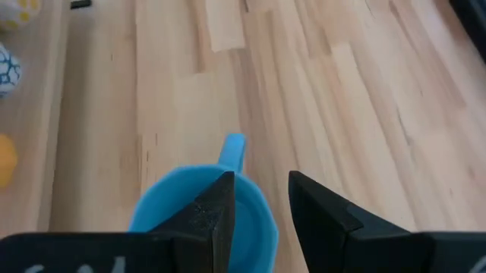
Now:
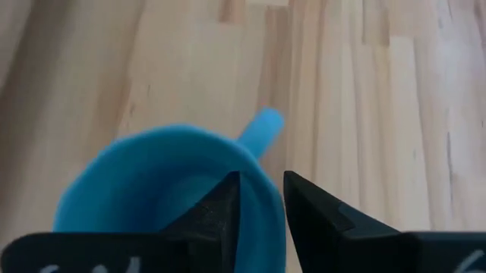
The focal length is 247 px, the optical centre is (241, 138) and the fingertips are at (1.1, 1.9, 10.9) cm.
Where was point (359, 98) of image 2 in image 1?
[319, 102]
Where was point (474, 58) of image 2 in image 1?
[401, 46]
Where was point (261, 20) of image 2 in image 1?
[227, 61]
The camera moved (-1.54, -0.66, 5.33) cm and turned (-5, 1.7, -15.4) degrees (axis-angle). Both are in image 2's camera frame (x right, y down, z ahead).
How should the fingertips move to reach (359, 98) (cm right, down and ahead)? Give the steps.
Same point in image 1: (319, 102)
Lens distortion: small
Corrected for the turn = (319, 102) rotated by (5, -1.7, 15.4) degrees = (322, 102)
Parallax in x = 322 - 359 = -37 px
Pixels from centre = 322 - 241 = 81 px
Depth = (focal length × move right - pixels from centre × move ahead) / parallax = (247 × (-1.54) - 81 × 5.33) / (-37) = (-380.38 - 431.73) / (-37) = -812.11 / (-37) = 21.9 cm
Right of the camera = (x - centre x) × depth / focal length = (359 - 241) × 21.9 / 247 = 10.5 cm
Down from the camera = (y - centre y) × depth / focal length = (98 - 138) × 21.9 / 247 = -3.5 cm
Offset = (right, down, depth) - fingertips = (10.5, -3.5, 21.9) - (1.1, 1.9, 10.9) = (9.4, -5.4, 11.0) cm
Is that point where the fingertips would close? no
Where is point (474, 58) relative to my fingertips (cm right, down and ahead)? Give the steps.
Same point in image 1: (401, 46)
Lens distortion: small
Corrected for the turn = (401, 46) rotated by (5, -1.7, 15.4) degrees = (417, 69)
Parallax in x = 417 - 474 = -57 px
Pixels from centre = 417 - 241 = 176 px
Depth = (focal length × move right - pixels from centre × move ahead) / parallax = (247 × (-1.54) - 176 × 5.33) / (-57) = (-380.38 - 938.08) / (-57) = -1318.46 / (-57) = 23.1 cm
Right of the camera ≈ 22.0 cm
Down from the camera ≈ -7.6 cm
Offset = (right, down, depth) - fingertips = (22.0, -7.6, 23.1) - (1.1, 1.9, 10.9) = (20.9, -9.5, 12.2) cm
Is that point where the fingertips would close? no
